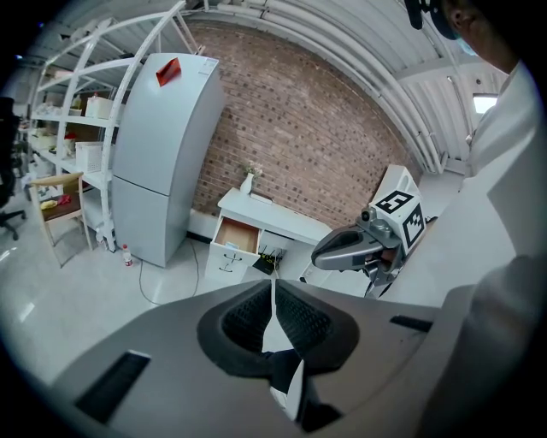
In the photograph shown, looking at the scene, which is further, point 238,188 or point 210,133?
point 238,188

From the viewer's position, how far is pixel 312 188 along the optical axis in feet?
5.380

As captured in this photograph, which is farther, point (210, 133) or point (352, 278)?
point (352, 278)

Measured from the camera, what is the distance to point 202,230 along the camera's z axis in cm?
157.1

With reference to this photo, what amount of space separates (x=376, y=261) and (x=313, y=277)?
160.0 cm

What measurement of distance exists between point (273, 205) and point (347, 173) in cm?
116.1

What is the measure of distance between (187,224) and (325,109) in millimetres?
2245

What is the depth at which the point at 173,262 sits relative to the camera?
3.626ft

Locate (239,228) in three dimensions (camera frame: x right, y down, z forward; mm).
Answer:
(-317, 104, 1114)

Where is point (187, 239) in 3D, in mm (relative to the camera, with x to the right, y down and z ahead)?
(-1168, 294, 1513)

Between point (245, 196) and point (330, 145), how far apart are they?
1.228m

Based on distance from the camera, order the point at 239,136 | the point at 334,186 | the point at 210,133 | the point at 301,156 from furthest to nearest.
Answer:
the point at 334,186 > the point at 301,156 > the point at 239,136 > the point at 210,133

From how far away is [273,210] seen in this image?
1327mm

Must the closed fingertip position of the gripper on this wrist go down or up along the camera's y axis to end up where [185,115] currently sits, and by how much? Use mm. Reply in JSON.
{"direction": "up", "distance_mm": 661}

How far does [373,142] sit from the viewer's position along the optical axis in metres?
1.519

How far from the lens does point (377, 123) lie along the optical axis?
55.41 inches

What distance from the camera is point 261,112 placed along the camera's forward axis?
119.0 centimetres

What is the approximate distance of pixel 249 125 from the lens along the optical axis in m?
1.228

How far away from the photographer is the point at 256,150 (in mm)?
1349

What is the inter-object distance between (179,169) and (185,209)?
567 mm

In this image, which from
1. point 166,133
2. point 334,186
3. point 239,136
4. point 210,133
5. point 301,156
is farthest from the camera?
point 334,186

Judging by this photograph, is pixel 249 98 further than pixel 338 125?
No

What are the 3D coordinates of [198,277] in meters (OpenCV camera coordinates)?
(-0.774, 0.610, 1.121)

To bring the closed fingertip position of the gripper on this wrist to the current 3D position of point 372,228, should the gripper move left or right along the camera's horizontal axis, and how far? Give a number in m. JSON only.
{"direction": "right", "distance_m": 0.160}

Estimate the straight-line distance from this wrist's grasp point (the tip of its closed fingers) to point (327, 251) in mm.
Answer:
113

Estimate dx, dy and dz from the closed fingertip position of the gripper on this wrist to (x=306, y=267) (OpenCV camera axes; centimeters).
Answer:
(31.0, 47.0, 116.4)

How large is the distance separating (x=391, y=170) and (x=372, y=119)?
2.787ft
